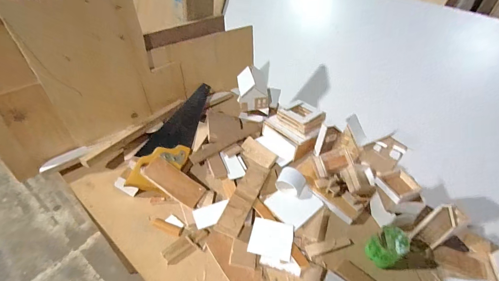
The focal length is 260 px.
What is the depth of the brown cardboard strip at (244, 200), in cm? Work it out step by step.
Endpoints: (260, 165), (224, 234)
Physical size ≈ 17.5 cm
Size in pixels = √((260 − 224)² + (234 − 165)²) = 78 px
Distance from the camera = focal length × physical size ÷ size in pixels = 260 × 17.5 ÷ 78 = 58.3 cm
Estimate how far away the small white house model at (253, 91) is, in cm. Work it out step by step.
Endpoints: (253, 66), (253, 110)
Physical size ≈ 12.6 cm
Size in pixels = 110 − 66 = 44 px
Distance from the camera = focal length × physical size ÷ size in pixels = 260 × 12.6 ÷ 44 = 74.5 cm
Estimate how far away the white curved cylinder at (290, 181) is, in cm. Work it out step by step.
Endpoints: (278, 175), (304, 188)
Physical size ≈ 6.7 cm
Size in pixels = √((304 − 278)² + (188 − 175)²) = 29 px
Distance from the camera = focal length × physical size ÷ size in pixels = 260 × 6.7 ÷ 29 = 60.1 cm
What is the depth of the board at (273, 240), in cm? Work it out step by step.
Endpoints: (250, 234), (292, 243)
Physical size ≈ 8.7 cm
Size in pixels = √((292 − 250)² + (243 − 234)²) = 43 px
Distance from the camera = focal length × physical size ÷ size in pixels = 260 × 8.7 ÷ 43 = 52.6 cm
